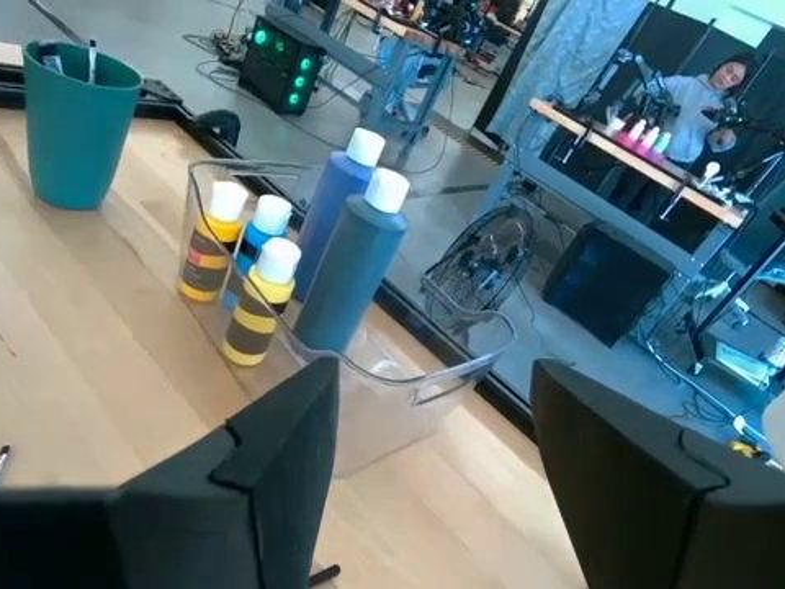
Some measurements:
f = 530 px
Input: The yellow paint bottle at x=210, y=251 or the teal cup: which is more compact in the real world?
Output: the yellow paint bottle
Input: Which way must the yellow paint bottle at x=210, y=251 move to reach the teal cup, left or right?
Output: left
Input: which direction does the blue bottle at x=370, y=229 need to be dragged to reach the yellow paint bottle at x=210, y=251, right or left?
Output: left
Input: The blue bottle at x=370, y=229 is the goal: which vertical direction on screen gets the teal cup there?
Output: down
